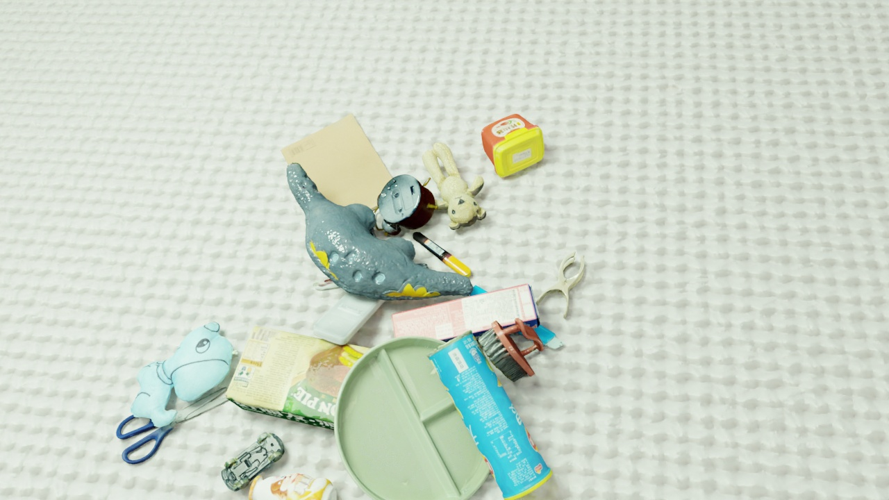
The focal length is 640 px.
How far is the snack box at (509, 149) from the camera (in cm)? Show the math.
Endpoints: (486, 155), (541, 130)
Real size ≈ 10.1 cm
Size in pixels = √((541 − 486)² + (155 − 130)²) = 60 px
Distance from the camera = focal length × real size / size in pixels = 640 × 10.1 / 60 = 107.7 cm
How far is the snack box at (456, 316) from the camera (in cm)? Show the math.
Endpoints: (392, 328), (535, 304)
Real size ≈ 21.0 cm
Size in pixels = √((535 − 392)² + (328 − 304)²) = 145 px
Distance from the camera = focal length × real size / size in pixels = 640 × 21.0 / 145 = 92.7 cm
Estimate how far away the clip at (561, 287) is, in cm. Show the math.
Endpoints: (574, 252), (564, 318)
Real size ≈ 10.1 cm
Size in pixels = √((574 − 564)² + (318 − 252)²) = 67 px
Distance from the camera = focal length × real size / size in pixels = 640 × 10.1 / 67 = 96.5 cm
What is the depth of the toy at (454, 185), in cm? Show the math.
Endpoints: (438, 142), (472, 224)
Real size ≈ 14.6 cm
Size in pixels = √((472 − 438)² + (224 − 142)²) = 89 px
Distance from the camera = focal length × real size / size in pixels = 640 × 14.6 / 89 = 105.0 cm
